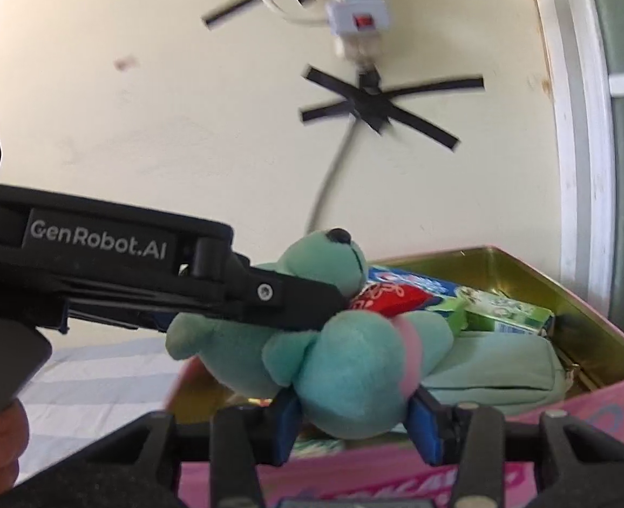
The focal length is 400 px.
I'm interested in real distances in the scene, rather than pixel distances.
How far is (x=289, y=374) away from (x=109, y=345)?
0.543 metres

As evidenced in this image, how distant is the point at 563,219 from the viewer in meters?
0.476

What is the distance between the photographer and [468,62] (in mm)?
444

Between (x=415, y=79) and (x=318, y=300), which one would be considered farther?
(x=415, y=79)

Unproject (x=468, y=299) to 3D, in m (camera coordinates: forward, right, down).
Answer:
(0.343, 0.141, 0.040)

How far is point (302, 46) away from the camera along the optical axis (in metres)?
0.452

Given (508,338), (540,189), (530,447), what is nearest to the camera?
(530,447)

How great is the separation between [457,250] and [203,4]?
0.451 metres

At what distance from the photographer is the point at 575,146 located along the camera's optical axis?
42.0cm

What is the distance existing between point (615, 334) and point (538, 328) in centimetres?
8.3

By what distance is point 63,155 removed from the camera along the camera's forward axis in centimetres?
50.0

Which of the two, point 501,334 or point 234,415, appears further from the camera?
point 501,334

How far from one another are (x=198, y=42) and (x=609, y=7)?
0.492 meters

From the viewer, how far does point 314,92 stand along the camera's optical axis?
46.7 cm

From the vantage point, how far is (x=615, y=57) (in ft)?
1.015

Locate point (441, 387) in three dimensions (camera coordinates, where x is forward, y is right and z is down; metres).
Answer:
(0.253, 0.088, 0.091)

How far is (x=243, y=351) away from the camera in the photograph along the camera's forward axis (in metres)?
0.132

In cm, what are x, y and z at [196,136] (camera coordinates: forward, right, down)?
(48.8, -15.1, -15.2)

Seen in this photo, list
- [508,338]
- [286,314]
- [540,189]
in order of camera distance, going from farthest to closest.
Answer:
[540,189]
[508,338]
[286,314]

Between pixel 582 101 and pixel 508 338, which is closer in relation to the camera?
pixel 508 338

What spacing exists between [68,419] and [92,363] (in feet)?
0.489

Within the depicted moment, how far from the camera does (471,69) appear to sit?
0.446 meters

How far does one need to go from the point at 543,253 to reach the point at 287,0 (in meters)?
0.487
